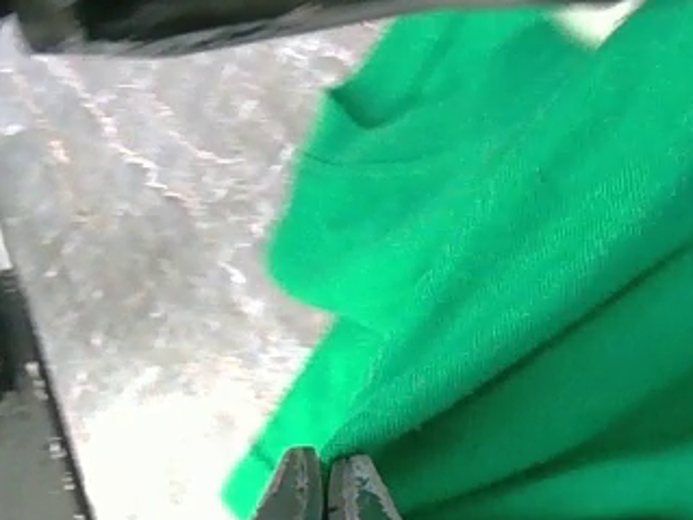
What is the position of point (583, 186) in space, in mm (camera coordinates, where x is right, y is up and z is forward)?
(45, 14, 182)

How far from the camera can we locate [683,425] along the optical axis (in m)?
0.211

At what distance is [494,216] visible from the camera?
0.185 m

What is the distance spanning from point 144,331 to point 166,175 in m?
0.058

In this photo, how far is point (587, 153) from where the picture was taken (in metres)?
0.184

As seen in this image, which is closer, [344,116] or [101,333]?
[344,116]

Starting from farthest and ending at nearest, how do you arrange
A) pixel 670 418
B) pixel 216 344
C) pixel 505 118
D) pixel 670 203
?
1. pixel 216 344
2. pixel 505 118
3. pixel 670 418
4. pixel 670 203

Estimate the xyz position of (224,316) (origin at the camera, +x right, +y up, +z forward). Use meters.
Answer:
(-0.041, -0.019, 0.316)

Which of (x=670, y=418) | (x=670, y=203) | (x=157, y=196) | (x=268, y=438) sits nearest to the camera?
(x=670, y=203)

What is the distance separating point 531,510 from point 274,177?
5.85 inches

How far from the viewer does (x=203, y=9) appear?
14.2cm

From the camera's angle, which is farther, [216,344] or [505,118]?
[216,344]

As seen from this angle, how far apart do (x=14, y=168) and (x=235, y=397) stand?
171 mm

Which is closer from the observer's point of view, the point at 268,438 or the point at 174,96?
the point at 268,438

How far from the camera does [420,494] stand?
0.221 meters

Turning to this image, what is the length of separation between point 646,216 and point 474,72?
101 millimetres

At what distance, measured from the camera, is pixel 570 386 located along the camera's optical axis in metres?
0.213

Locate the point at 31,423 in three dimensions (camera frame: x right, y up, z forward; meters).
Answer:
(-0.123, -0.064, 0.360)

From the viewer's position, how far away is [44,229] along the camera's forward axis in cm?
38.6

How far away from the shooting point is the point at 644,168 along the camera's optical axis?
179 mm

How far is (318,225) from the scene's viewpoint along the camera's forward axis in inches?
11.08

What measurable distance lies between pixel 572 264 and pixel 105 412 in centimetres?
21.4

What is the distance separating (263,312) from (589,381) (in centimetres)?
12.5
